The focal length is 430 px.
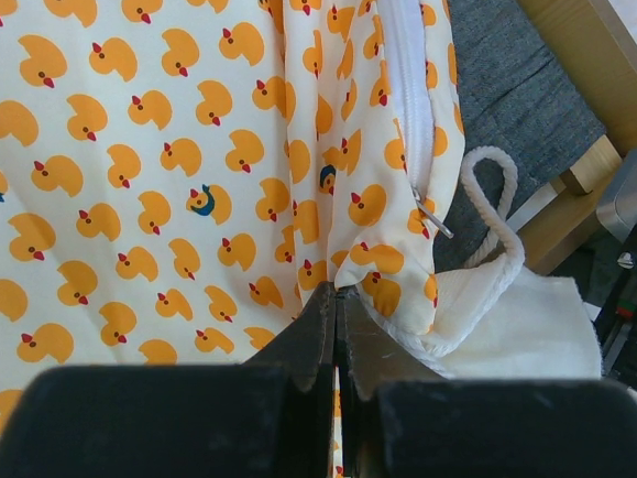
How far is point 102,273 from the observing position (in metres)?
0.211

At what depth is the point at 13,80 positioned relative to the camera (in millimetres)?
202

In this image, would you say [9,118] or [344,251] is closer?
[344,251]

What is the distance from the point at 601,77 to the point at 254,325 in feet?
0.729

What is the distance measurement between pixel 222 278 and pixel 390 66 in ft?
0.408

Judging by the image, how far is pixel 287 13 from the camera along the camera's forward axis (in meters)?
0.194

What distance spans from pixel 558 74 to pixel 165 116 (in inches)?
8.28

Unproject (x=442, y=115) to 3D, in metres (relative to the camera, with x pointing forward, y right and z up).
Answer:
(0.156, 0.046, 0.046)

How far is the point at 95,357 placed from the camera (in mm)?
213

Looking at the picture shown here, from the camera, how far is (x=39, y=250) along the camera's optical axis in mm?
208

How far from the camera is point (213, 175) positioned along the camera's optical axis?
0.690 ft

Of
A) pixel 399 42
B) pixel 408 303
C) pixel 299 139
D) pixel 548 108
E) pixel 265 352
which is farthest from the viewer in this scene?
pixel 548 108

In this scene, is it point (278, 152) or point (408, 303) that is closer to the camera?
point (408, 303)

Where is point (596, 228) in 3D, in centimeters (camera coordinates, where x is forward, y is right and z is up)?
(22.9, 15.4, 0.6)

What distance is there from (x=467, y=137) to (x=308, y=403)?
221 mm

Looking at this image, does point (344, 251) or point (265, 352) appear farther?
point (344, 251)

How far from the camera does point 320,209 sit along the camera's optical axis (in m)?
0.192

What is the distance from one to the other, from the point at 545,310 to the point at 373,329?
9.6 cm

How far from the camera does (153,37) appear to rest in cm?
20.3

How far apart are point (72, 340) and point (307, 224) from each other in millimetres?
129

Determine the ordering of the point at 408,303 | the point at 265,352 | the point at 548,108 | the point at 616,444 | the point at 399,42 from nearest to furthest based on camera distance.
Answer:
the point at 616,444
the point at 265,352
the point at 408,303
the point at 399,42
the point at 548,108

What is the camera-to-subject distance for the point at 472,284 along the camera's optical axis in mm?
146

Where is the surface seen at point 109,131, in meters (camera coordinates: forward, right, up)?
(0.205, -0.099, 0.051)
